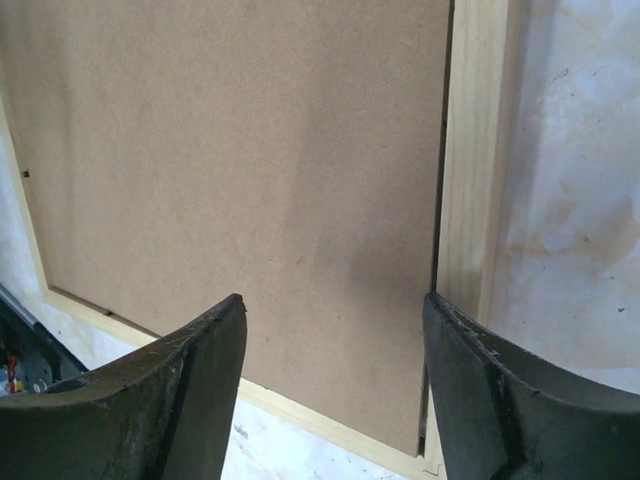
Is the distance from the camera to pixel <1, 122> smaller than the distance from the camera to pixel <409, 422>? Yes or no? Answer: No
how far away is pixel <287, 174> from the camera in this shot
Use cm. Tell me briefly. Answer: I'd estimate 18.3 cm.
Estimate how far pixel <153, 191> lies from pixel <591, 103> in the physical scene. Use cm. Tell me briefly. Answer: They're about 20.9 cm apart.
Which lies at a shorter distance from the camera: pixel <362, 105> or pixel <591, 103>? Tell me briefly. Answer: It's pixel <591, 103>.
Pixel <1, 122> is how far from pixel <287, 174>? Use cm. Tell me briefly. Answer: Best guess: 25.7 cm.
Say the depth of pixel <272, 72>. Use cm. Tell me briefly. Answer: 17.4 cm, roughly.
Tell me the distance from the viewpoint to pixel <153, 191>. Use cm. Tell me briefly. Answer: Estimated at 24.1 cm.
